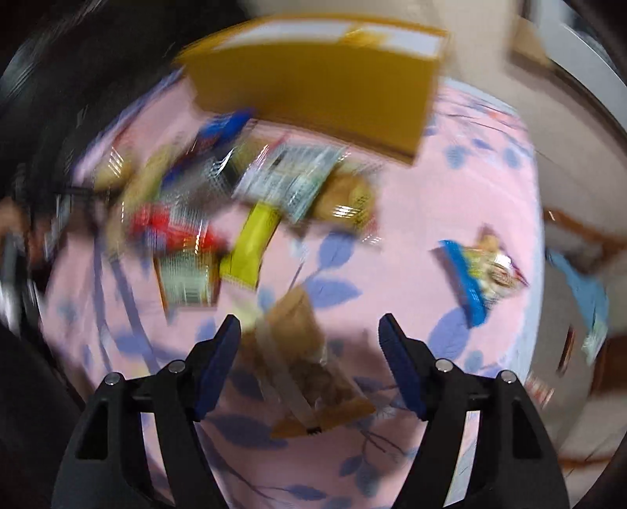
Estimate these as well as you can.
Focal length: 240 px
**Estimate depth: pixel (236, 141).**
approximately 206 mm

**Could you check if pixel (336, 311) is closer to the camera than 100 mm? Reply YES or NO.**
NO

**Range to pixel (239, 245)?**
approximately 183 mm

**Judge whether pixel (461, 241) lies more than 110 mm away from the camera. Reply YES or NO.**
YES

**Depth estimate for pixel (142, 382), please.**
approximately 64 mm

